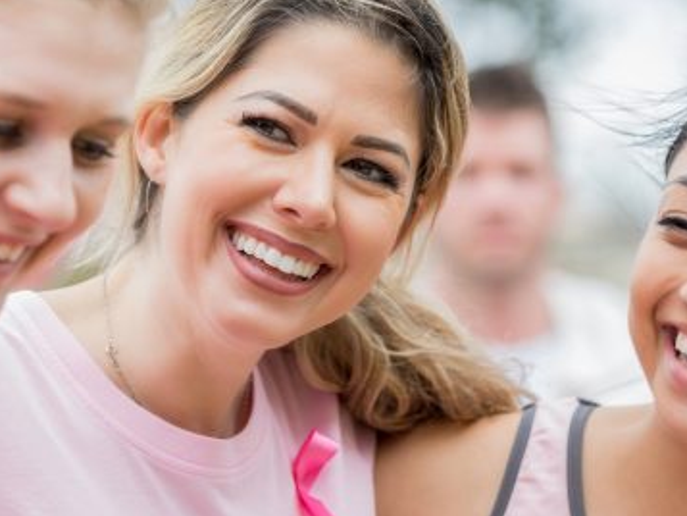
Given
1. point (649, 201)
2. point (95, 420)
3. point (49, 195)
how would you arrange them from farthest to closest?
point (649, 201)
point (95, 420)
point (49, 195)

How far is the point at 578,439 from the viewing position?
264cm

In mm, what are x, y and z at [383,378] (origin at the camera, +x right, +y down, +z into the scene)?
(59, 175, 2627)

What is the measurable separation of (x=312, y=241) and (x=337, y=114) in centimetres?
17

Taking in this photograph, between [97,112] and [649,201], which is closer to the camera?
[97,112]

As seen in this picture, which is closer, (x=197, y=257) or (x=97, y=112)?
(x=97, y=112)

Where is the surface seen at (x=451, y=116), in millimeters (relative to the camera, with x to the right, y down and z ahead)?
(149, -195, 2516)

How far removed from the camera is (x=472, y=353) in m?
2.75

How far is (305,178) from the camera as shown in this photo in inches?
91.5

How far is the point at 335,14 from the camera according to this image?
7.90 ft

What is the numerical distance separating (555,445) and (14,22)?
3.72ft

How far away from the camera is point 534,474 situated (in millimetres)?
2612

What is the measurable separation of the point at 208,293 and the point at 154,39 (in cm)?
34

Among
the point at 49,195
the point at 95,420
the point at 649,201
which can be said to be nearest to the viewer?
the point at 49,195

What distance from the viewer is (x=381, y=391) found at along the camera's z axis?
8.67ft

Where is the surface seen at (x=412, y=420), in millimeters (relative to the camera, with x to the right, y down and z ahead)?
(103, 243, 2688)

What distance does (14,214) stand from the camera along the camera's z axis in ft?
6.28

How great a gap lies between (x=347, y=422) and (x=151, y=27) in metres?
0.82

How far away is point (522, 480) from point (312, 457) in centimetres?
33

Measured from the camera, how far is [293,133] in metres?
2.36

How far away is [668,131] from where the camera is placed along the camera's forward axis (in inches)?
103

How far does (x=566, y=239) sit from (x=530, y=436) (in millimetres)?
11552

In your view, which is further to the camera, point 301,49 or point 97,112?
point 301,49
